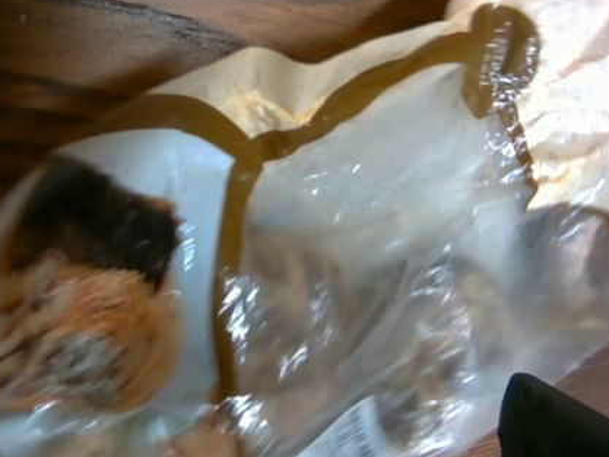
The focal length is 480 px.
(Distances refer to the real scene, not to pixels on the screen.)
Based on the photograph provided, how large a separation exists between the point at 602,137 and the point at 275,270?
107 millimetres

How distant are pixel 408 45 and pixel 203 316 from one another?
68 millimetres

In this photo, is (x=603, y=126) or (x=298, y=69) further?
(x=603, y=126)

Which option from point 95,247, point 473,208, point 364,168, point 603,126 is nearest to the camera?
point 95,247

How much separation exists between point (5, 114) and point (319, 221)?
0.060 metres

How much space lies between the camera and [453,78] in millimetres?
105

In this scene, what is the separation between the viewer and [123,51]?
3.04 inches

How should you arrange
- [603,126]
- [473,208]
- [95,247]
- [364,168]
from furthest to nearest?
1. [603,126]
2. [473,208]
3. [364,168]
4. [95,247]

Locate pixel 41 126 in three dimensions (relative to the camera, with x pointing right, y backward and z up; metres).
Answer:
(-0.044, -0.075, 0.017)

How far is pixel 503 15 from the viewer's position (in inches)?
4.34

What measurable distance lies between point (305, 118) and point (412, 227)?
0.039 meters

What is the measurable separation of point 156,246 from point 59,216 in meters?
0.016

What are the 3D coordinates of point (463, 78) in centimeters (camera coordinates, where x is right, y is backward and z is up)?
(3.4, -10.7, 3.2)

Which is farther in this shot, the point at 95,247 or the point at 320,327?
the point at 320,327

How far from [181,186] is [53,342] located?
0.032m

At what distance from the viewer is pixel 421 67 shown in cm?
10.1

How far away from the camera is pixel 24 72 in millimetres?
71

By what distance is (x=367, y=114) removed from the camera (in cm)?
9.6

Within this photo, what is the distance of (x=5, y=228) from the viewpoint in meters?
0.073

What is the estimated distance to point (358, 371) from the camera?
0.368 feet

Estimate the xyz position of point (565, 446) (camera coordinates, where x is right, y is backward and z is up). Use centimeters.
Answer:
(3.9, -7.5, -3.2)

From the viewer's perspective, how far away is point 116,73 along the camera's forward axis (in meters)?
0.078

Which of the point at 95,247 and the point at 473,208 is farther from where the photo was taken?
the point at 473,208
